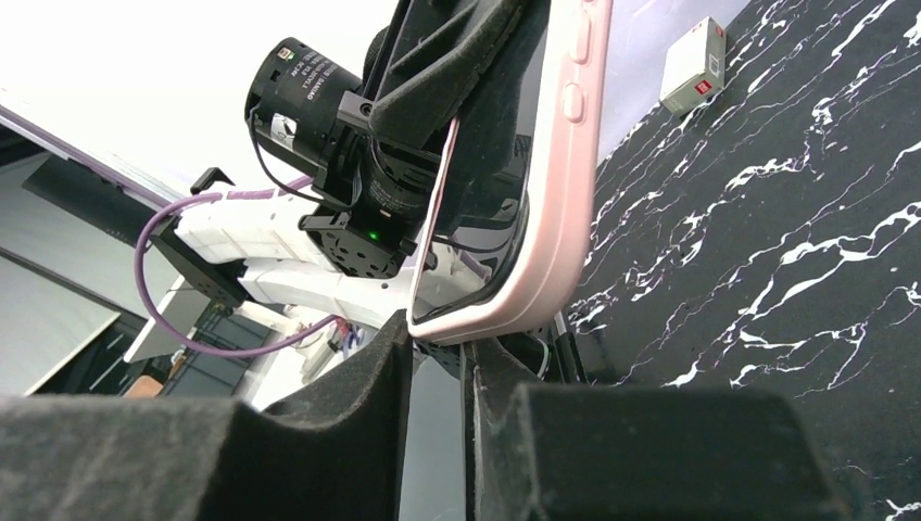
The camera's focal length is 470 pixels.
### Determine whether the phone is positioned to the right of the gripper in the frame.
yes

